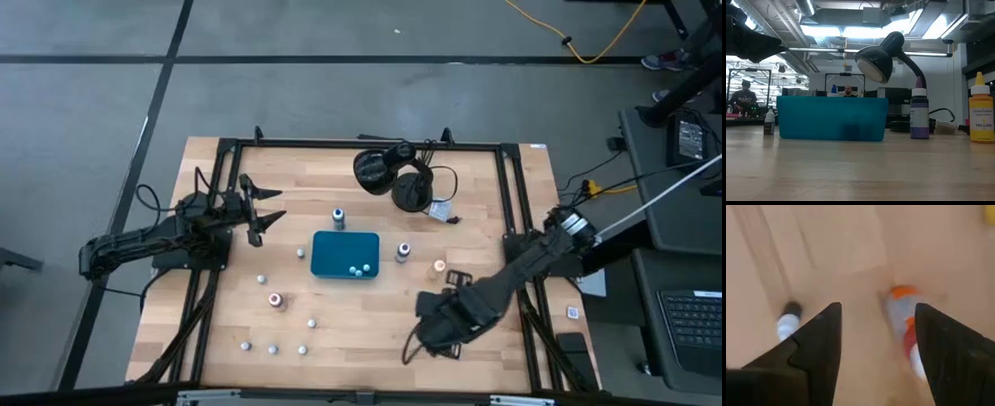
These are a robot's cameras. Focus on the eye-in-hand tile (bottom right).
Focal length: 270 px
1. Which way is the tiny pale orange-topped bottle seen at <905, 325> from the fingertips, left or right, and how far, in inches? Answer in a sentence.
The arm's lateral step to align the jaws with the tiny pale orange-topped bottle seen at <905, 325> is 1.0 in right.
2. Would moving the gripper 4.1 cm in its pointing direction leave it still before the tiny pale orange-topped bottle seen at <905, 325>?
yes
